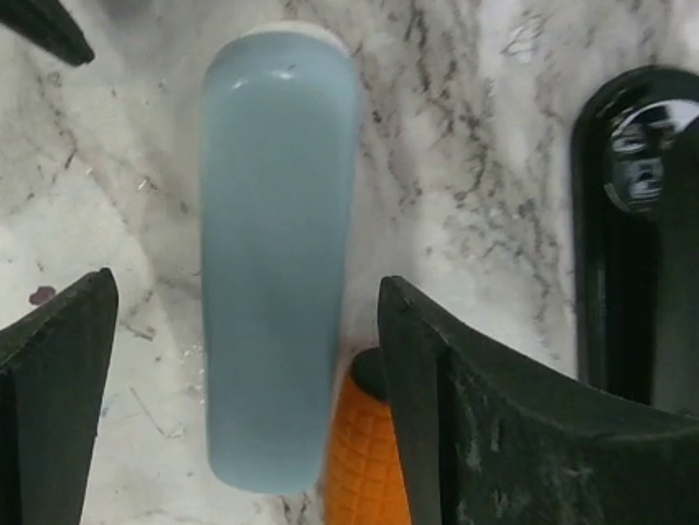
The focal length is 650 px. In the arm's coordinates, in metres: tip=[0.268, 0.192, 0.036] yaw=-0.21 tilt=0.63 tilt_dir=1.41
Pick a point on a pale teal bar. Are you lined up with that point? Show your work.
Pale teal bar: at (279, 251)
Going straight down, the gripper lands at: (243, 292)
Offset right in the picture ≈ 0.010 m
Offset up in the picture ≈ 0.017 m
Picture right, in the arm's axes = (cos(yaw), sin(yaw)) = (cos(-0.21), sin(-0.21)) = (0.978, -0.208)
Picture up, in the arm's axes = (-sin(yaw), cos(yaw)) = (0.208, 0.978)
Move = offset right × picture right + offset up × picture up = 0.010 × (0.978, -0.208) + 0.017 × (0.208, 0.978) = (0.013, 0.015) m
New position = tip + move = (0.268, 0.192) + (0.013, 0.015) = (0.281, 0.207) m
Distance to move = √(0.013² + 0.015²) = 0.01985 m
Lined up (within 0.02 m)? 0.01985 < 0.02, so yes
